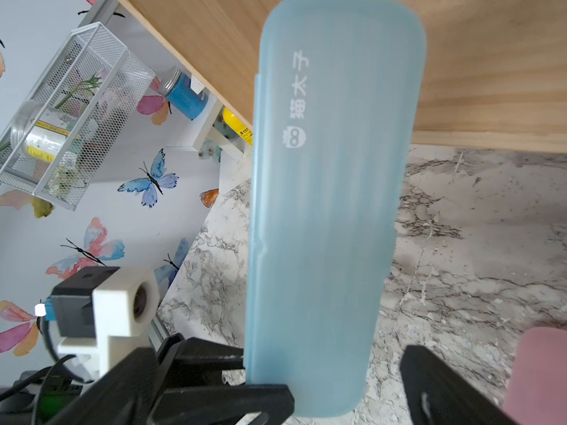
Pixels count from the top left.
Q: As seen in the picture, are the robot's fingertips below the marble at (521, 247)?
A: Yes.
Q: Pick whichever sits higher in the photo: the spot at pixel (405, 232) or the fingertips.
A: The spot at pixel (405, 232) is higher in the photo.
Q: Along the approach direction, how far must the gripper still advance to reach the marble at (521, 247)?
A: About 6.9 in along the axis.
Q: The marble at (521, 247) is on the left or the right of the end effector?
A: Right for the marble at (521, 247).
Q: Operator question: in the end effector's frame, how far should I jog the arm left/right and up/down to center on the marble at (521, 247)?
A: The gripper should go 10.2 in right and 2.6 in down.
